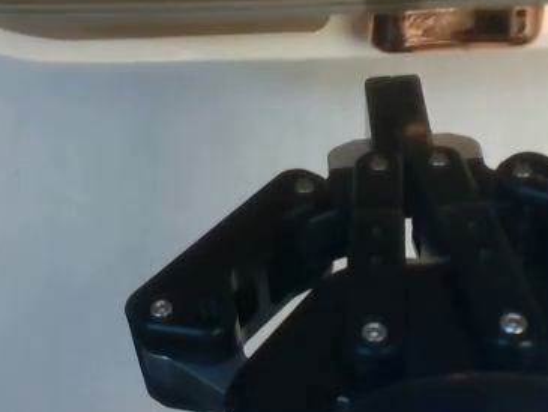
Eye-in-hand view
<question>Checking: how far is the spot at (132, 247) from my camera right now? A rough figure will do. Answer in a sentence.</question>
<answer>From the viewpoint of this photo, the spot at (132, 247) is 441 mm away.</answer>
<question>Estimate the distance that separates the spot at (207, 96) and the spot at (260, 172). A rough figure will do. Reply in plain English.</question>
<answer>Straight-line distance, the spot at (207, 96) to the spot at (260, 172): 42 mm.</answer>
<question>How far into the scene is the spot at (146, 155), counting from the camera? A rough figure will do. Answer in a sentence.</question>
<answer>Along the camera's viewing axis, the spot at (146, 155) is 426 mm out.</answer>
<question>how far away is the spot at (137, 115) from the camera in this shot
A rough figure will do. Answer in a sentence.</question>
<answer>The spot at (137, 115) sits 420 mm from the camera.</answer>
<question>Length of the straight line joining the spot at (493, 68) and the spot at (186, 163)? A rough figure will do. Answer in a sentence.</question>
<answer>The vector from the spot at (493, 68) to the spot at (186, 163) has a length of 143 mm.</answer>
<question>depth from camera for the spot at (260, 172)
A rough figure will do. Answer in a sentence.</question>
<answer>From where the picture was taken, the spot at (260, 172) is about 424 mm away.</answer>
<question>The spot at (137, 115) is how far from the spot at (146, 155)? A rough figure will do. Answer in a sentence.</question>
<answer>The estimated distance from the spot at (137, 115) to the spot at (146, 155) is 19 mm.</answer>
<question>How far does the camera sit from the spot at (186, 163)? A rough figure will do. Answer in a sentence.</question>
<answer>The spot at (186, 163) lies at roughly 426 mm from the camera.</answer>
